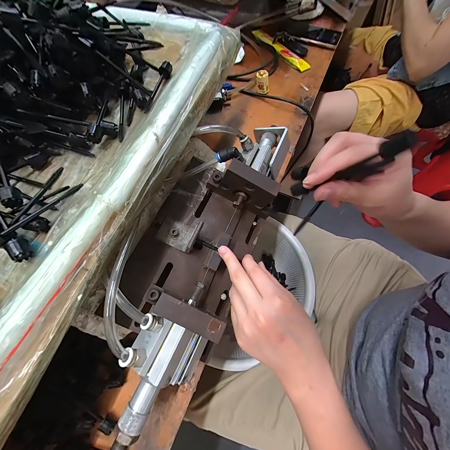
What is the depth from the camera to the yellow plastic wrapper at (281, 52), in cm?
53.3
